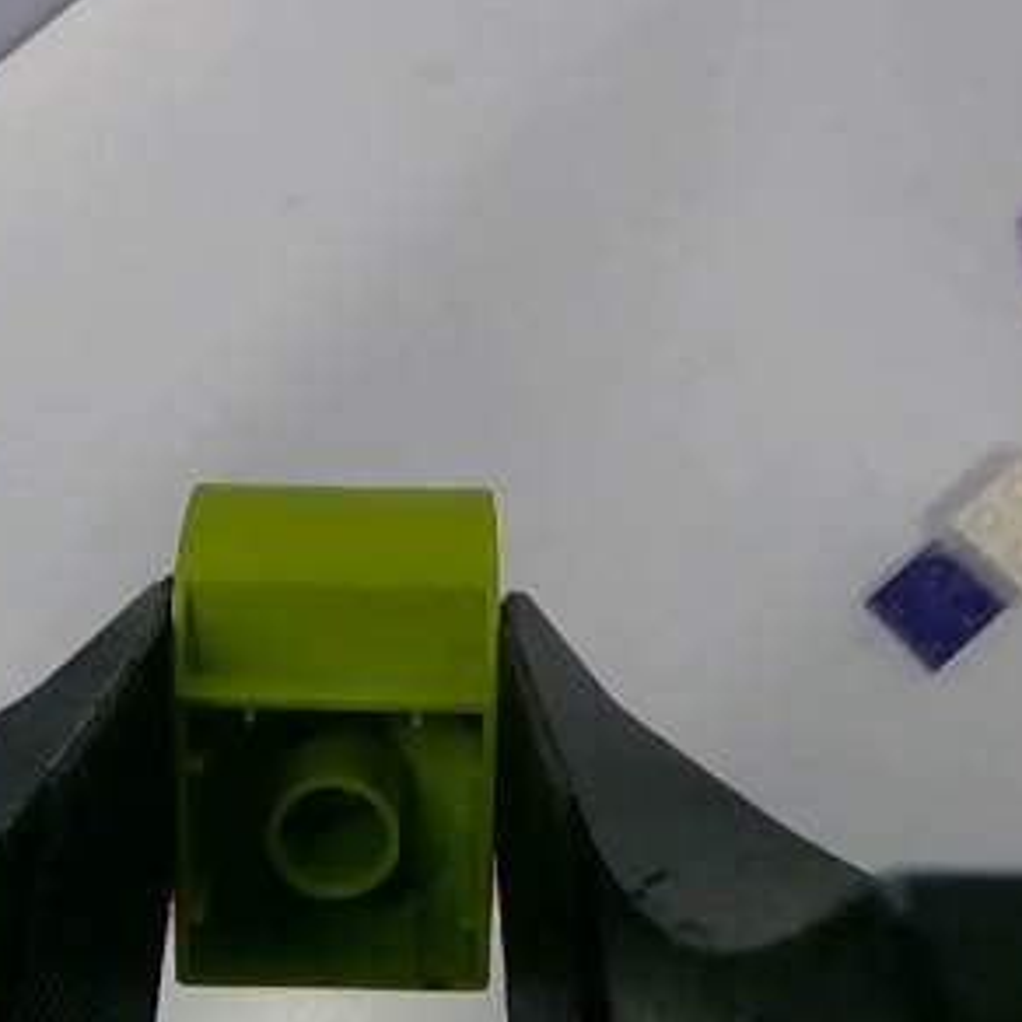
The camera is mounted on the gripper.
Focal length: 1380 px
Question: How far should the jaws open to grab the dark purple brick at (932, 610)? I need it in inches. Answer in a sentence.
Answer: The real width of the dark purple brick at (932, 610) is roughly 1.2 in.

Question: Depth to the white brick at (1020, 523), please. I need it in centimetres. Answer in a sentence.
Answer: The camera sees the white brick at (1020, 523) at a depth of 46.2 cm.

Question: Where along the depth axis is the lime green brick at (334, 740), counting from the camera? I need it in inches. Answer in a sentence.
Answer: Looking through the camera, the lime green brick at (334, 740) is about 5.4 in away.

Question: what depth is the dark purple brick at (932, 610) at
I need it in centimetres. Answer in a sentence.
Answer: Looking through the camera, the dark purple brick at (932, 610) is about 45.4 cm away.

